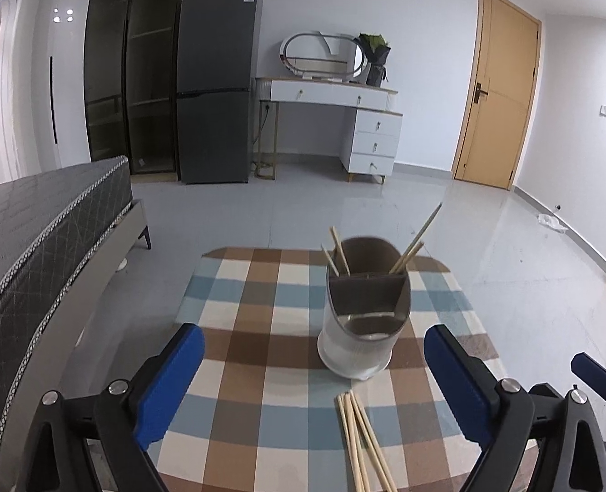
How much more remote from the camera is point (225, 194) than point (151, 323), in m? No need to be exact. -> Approximately 0.9 meters.
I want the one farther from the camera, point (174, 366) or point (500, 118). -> That's point (500, 118).
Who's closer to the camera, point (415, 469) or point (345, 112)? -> Point (415, 469) is nearer.
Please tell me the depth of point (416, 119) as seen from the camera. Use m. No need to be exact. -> I'd say 2.1 meters.
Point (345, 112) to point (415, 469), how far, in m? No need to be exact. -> Close to 2.2 meters.
